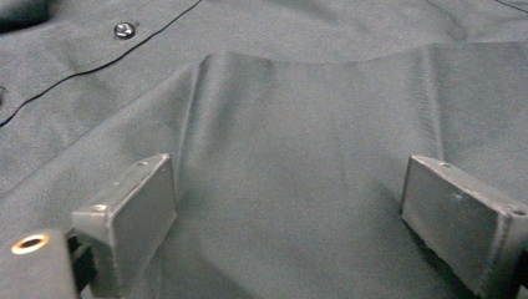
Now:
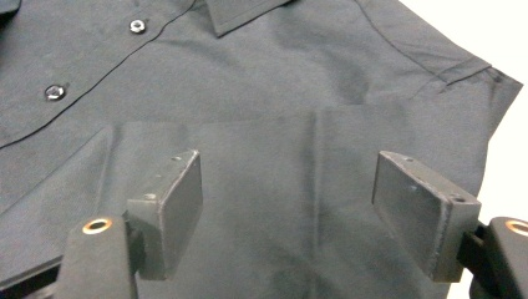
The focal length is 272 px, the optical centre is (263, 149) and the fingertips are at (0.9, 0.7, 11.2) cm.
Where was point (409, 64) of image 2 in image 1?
[512, 10]
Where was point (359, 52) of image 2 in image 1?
[455, 1]
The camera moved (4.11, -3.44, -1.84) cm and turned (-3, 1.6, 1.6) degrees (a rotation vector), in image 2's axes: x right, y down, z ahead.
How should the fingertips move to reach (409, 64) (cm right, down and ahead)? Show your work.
Match in image 1: (512, 10)
Lens distortion: small
Corrected for the turn = (512, 10) rotated by (3, -1.6, -1.6) degrees = (501, -12)
Disparity in x = 501 - 409 = 92 px
Pixels from centre = 501 - 263 = 238 px
Depth = (focal length * move right - pixels from centre * move ahead) / disparity = (272 * 4.11 - 238 * (-1.84)) / 92 = (1117.92 - (-437.92)) / 92 = 1555.84 / 92 = 16.9 cm
Right of the camera = (x - centre x) * depth / focal length = (409 - 263) * 16.9 / 272 = 9.1 cm
Down from the camera = (y - centre y) * depth / focal length = (64 - 149) * 16.9 / 272 = -5.3 cm
From the fingertips = (right, down, depth) - fingertips = (9.1, -5.3, 16.9) - (0.9, 0.7, 11.2) = (8.2, -6.0, 5.7) cm
Would closing now pinch that exact spot? no
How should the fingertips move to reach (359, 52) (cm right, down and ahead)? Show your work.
Match in image 1: (455, 1)
Lens distortion: small
Corrected for the turn = (455, 1) rotated by (3, -1.6, -1.6) degrees = (445, -20)
Disparity in x = 445 - 359 = 86 px
Pixels from centre = 445 - 263 = 182 px
Depth = (focal length * move right - pixels from centre * move ahead) / disparity = (272 * 4.11 - 182 * (-1.84)) / 86 = (1117.92 - (-334.88)) / 86 = 1452.8 / 86 = 16.9 cm
Right of the camera = (x - centre x) * depth / focal length = (359 - 263) * 16.9 / 272 = 6.0 cm
Down from the camera = (y - centre y) * depth / focal length = (52 - 149) * 16.9 / 272 = -6.0 cm
From the fingertips = (right, down, depth) - fingertips = (6.0, -6.0, 16.9) - (0.9, 0.7, 11.2) = (5.1, -6.7, 5.7) cm
Would closing now pinch that exact spot? no
